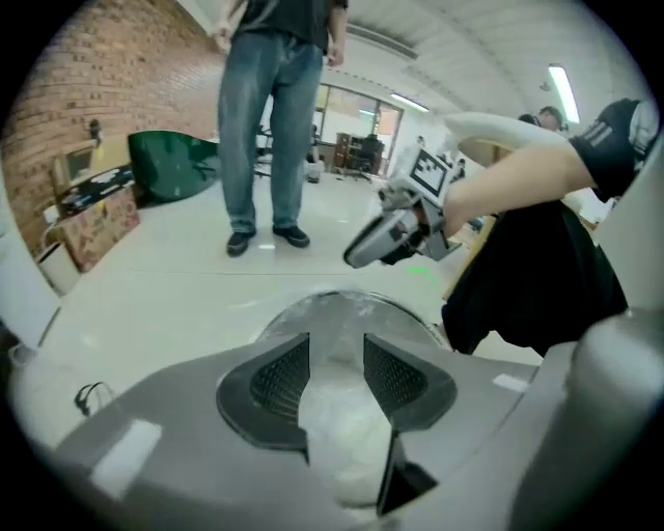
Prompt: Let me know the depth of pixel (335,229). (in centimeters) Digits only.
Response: 107.6

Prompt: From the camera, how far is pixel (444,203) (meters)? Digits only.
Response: 0.187

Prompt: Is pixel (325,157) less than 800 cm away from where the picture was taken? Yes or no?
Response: yes

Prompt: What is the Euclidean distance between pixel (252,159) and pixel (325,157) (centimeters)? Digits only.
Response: 375.8

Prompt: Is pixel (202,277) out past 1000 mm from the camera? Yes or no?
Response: no

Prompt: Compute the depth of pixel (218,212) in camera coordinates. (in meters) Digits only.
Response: 1.016

